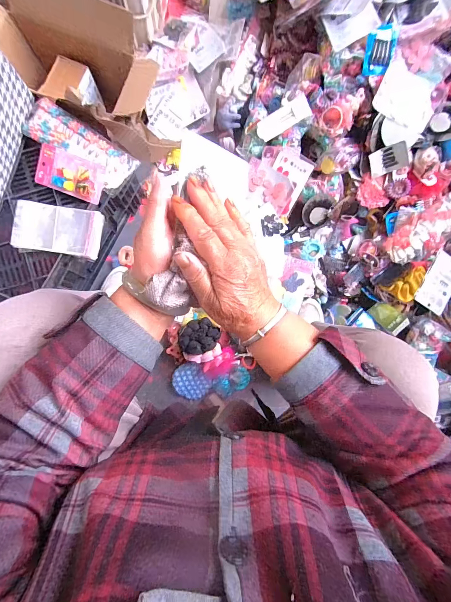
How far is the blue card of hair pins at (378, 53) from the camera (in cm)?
66.3
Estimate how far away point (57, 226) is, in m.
0.59
